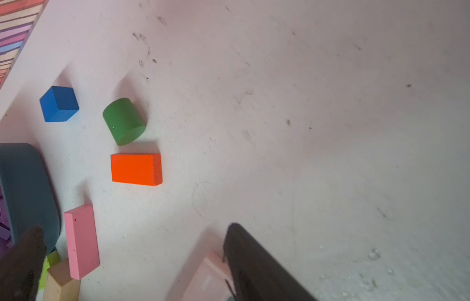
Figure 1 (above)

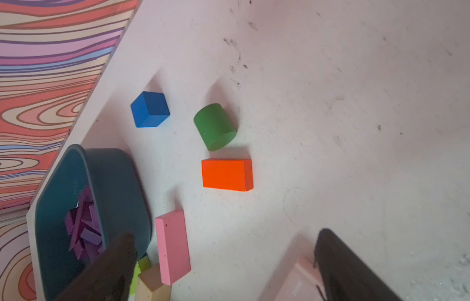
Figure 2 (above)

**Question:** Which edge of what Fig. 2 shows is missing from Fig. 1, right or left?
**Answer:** left

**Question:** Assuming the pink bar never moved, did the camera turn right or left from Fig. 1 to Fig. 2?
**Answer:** left

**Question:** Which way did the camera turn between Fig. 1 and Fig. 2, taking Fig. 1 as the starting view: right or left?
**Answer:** left

